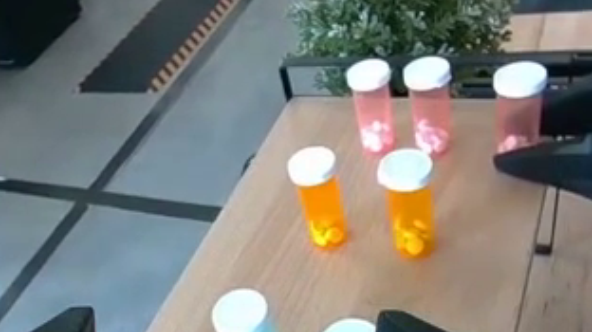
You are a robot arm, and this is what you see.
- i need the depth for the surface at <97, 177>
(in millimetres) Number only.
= 2229
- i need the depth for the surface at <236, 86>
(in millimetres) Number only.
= 2504
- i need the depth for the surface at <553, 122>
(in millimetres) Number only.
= 419
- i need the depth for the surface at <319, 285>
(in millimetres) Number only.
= 360
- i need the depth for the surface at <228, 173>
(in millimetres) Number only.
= 2088
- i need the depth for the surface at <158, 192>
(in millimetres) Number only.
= 2089
